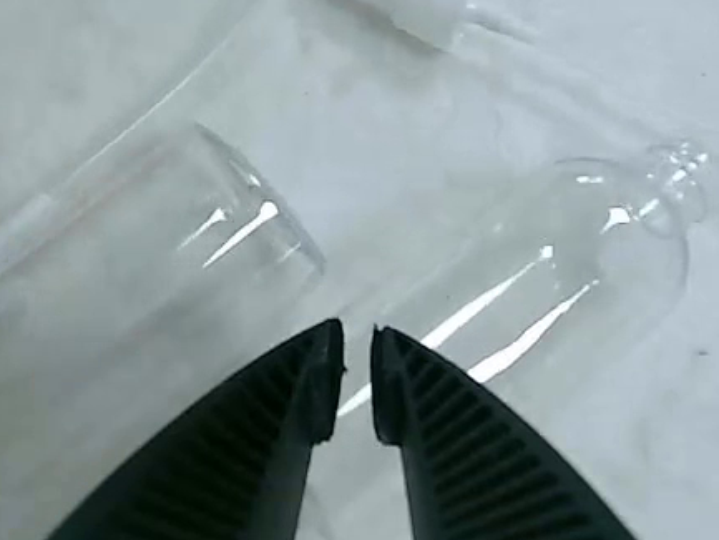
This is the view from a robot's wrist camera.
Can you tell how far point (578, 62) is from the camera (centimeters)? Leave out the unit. 19.5
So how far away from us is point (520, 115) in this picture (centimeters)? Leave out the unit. 19.2
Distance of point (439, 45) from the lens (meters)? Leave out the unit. 0.193
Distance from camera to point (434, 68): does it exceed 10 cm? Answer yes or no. yes
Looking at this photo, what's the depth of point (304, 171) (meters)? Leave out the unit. 0.186
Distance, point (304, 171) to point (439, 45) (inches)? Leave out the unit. 1.9
